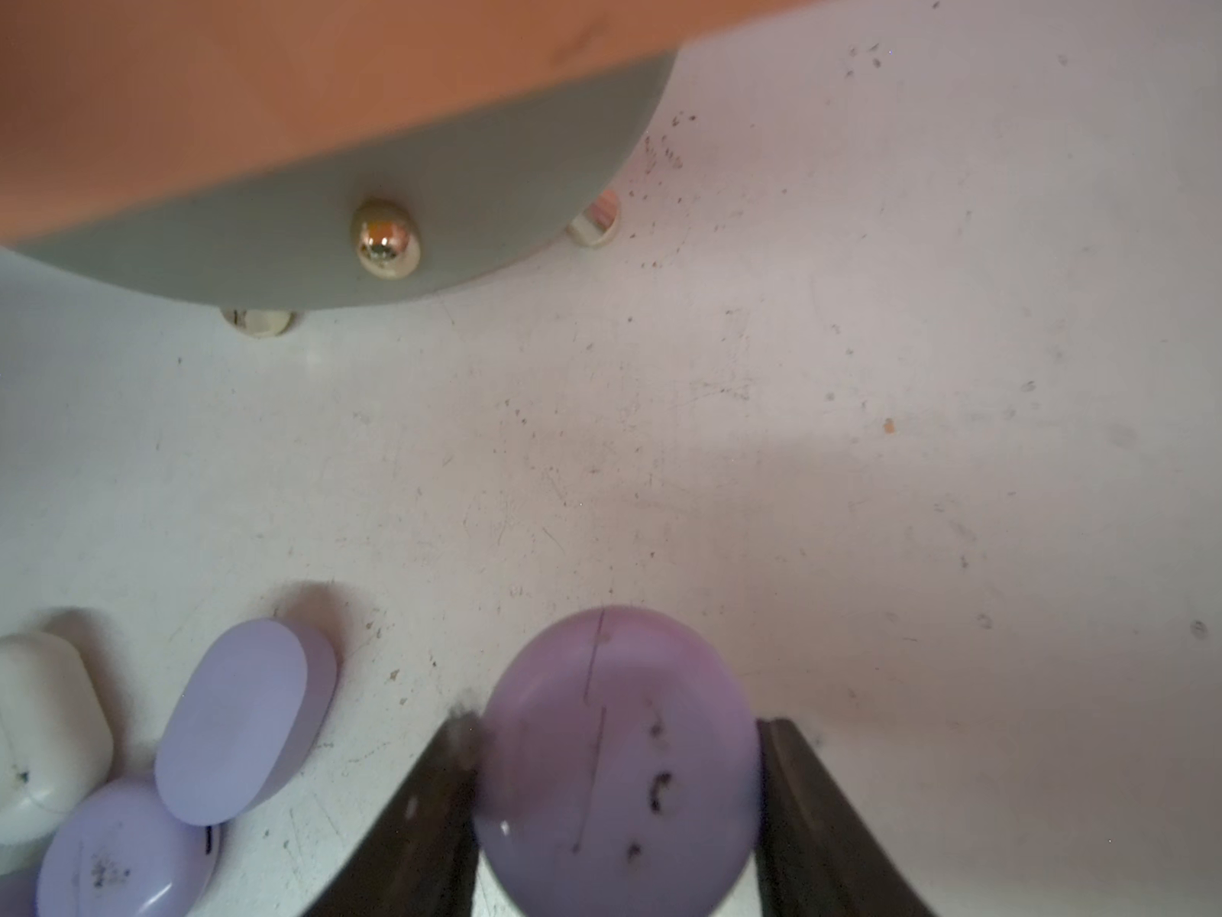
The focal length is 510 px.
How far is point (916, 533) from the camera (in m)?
0.203
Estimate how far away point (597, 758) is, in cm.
8.2
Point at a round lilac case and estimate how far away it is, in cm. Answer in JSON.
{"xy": [619, 772], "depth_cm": 8.1}
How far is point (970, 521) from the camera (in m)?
0.204
